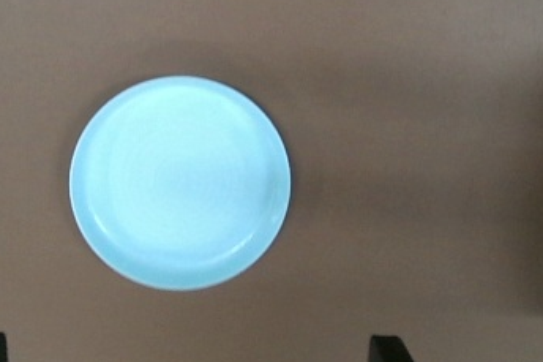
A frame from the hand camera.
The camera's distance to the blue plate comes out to 52.9cm.
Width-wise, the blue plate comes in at 18.7cm.
